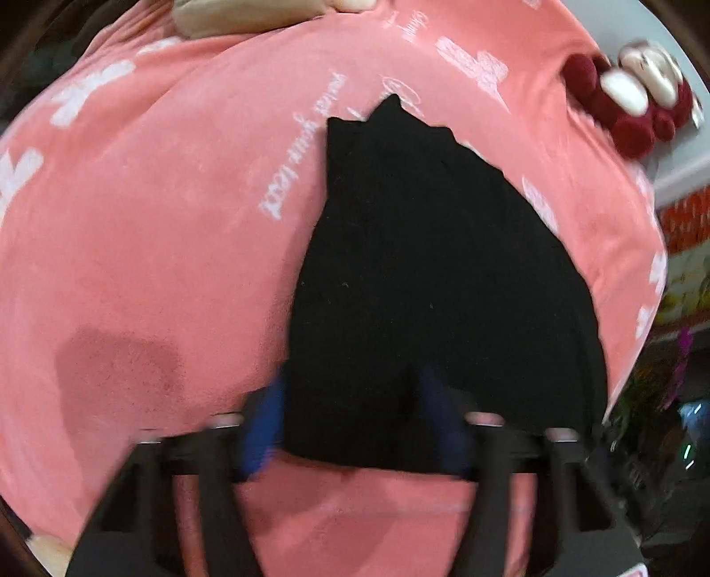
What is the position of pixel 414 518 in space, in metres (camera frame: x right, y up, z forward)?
(0.036, -0.138, 0.129)

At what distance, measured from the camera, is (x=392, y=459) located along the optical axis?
0.123 metres

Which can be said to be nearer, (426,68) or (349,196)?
(349,196)

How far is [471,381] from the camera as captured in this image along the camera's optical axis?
153 millimetres

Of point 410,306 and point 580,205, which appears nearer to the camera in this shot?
point 410,306

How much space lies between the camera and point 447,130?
22.1cm

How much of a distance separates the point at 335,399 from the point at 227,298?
2.78 inches

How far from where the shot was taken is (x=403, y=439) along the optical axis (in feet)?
0.412

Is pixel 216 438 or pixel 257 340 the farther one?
pixel 257 340

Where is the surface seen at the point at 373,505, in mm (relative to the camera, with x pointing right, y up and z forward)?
(9, -117, 123)

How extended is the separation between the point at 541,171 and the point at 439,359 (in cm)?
45.0

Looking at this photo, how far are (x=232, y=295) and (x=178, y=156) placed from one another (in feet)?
0.363

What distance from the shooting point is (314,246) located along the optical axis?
0.139 meters

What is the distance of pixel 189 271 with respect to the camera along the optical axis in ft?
0.396

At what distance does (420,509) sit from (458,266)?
0.159 metres

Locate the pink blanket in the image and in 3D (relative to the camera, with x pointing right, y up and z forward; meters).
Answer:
[155,243], at (-0.110, 0.030, 0.119)

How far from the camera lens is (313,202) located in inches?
6.05

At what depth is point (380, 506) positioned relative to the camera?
12.4cm

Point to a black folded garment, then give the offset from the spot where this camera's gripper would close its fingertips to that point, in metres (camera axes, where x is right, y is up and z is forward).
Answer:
(444, 288), offset (0.052, 0.041, 0.028)
